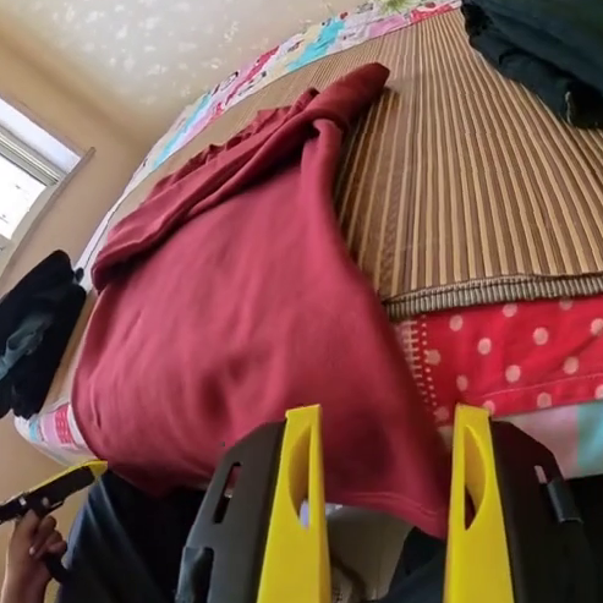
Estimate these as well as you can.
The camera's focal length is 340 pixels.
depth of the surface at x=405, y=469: 12.5 centimeters.
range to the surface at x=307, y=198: 24.0 centimeters.
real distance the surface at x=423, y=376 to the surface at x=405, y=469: 4.1 centimeters.
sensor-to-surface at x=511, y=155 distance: 18.8 centimeters.
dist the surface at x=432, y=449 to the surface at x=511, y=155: 18.6 centimeters.
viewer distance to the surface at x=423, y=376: 13.7 centimeters.
